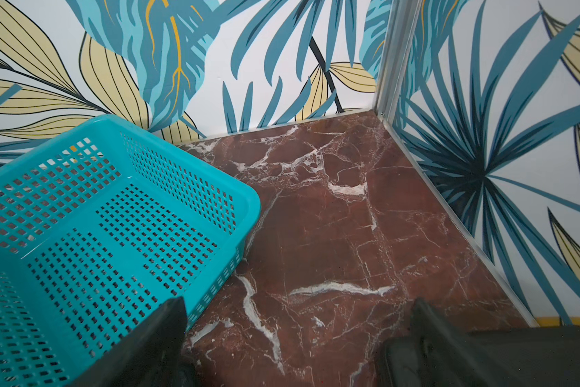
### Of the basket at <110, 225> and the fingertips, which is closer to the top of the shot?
the basket at <110, 225>

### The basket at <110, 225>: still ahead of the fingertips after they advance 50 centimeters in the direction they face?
no

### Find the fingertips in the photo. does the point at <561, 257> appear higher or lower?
higher

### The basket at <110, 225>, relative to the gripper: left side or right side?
left

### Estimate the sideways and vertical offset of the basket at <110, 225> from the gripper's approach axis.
left: 29.8 centimeters, then down: 14.4 centimeters

